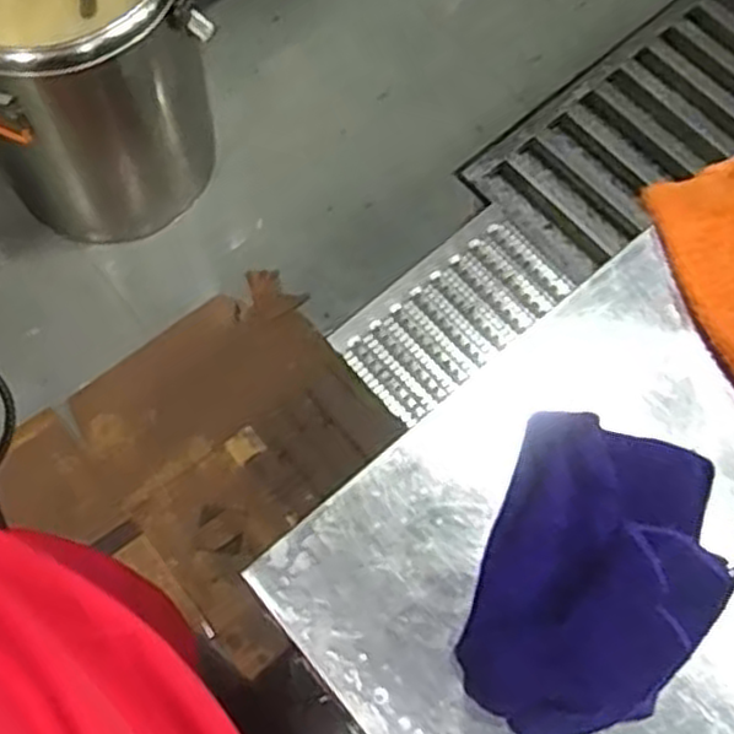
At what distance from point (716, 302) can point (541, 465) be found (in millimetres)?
172

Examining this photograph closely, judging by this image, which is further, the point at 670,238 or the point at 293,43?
the point at 293,43

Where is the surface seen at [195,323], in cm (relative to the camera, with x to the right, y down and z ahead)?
(-28.2, -7.2, 141.9)

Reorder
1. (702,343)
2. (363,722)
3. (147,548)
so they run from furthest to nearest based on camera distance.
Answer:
(147,548), (702,343), (363,722)

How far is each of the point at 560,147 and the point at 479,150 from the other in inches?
5.92

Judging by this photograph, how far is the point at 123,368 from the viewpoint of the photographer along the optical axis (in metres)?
1.383

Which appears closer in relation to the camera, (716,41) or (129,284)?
(129,284)

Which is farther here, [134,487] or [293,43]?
[293,43]

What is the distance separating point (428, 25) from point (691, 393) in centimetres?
123.6

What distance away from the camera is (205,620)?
1.269 m

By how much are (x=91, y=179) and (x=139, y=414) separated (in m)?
0.411

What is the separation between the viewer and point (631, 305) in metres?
0.624

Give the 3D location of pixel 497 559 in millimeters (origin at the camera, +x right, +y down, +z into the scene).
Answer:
(79, 118, 555)

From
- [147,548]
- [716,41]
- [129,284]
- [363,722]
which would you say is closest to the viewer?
[363,722]

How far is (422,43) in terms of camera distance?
5.346 ft

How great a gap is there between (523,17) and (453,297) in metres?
0.607

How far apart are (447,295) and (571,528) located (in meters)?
0.933

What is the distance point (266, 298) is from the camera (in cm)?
143.8

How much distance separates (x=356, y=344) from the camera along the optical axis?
142.8 cm

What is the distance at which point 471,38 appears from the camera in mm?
1645

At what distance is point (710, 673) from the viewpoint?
54.5 centimetres

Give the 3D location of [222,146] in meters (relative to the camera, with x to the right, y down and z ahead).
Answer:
(-0.253, -0.384, 1.505)

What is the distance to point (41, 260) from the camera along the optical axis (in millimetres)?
1450
